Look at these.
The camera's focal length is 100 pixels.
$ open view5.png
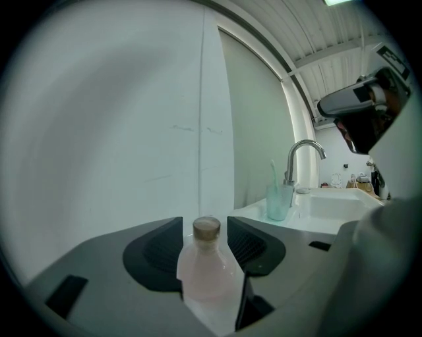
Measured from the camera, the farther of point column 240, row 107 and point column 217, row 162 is point column 240, row 107.
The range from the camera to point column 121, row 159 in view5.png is 12.9 centimetres.
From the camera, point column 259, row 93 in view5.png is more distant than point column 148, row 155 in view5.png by 52.8 centimetres.
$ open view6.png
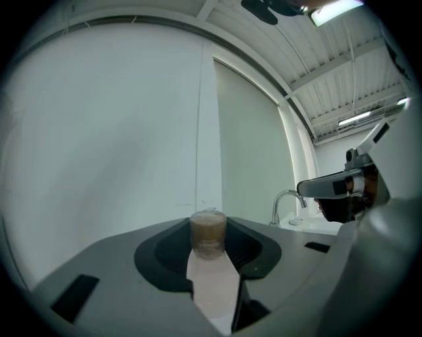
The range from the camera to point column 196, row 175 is 30.6 centimetres.
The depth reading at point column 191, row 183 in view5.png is 18.9 centimetres.
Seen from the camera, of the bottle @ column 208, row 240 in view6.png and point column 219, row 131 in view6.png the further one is point column 219, row 131 in view6.png.
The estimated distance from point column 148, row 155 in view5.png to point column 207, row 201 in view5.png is 14.2 centimetres.
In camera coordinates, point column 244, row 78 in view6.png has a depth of 106.2 centimetres.
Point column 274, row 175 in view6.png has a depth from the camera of 86.2 centimetres.
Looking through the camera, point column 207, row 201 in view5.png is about 20.2 centimetres away.
